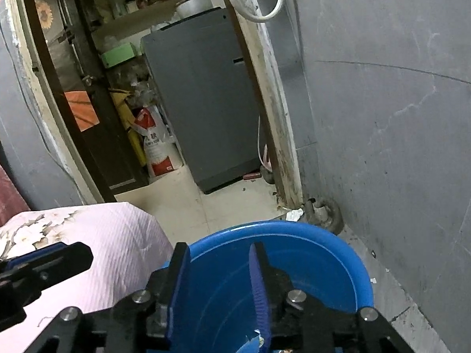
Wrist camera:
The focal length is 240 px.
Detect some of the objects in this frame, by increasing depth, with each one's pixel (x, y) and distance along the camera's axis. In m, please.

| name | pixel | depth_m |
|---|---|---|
| green plastic box | [123, 52] | 1.498 |
| white red plastic bag | [163, 157] | 1.656 |

